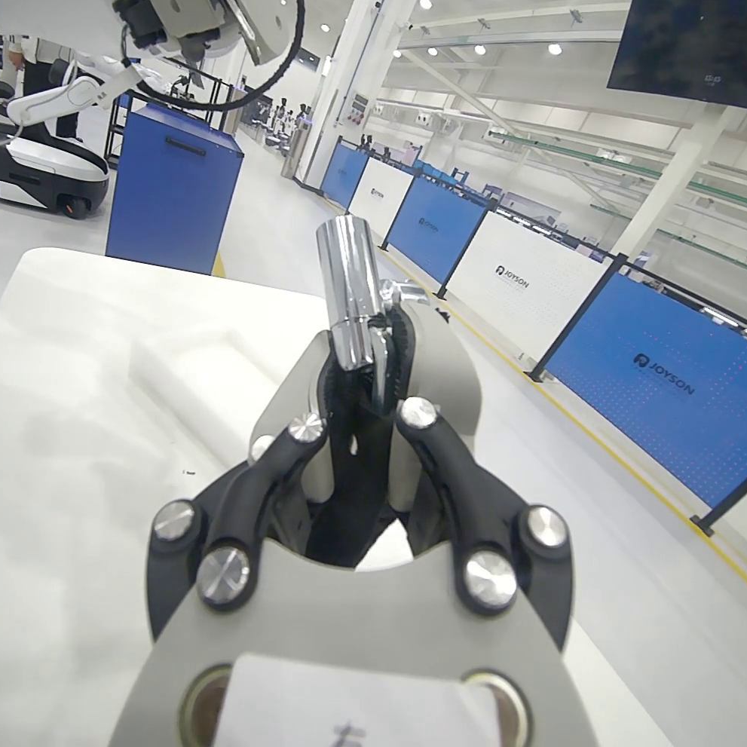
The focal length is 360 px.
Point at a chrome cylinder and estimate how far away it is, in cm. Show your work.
Location: (345, 248)
Edges: (325, 296), (378, 288)
Span in the image = √((378 − 325)² + (296 − 288)²) = 54 px
Physical span ≈ 1.7 cm
Depth = focal length × physical span / span in the image = 360 × 1.7 / 54 = 11.3 cm
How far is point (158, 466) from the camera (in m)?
0.357
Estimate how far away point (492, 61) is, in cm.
538.1
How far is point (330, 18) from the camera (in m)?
5.588
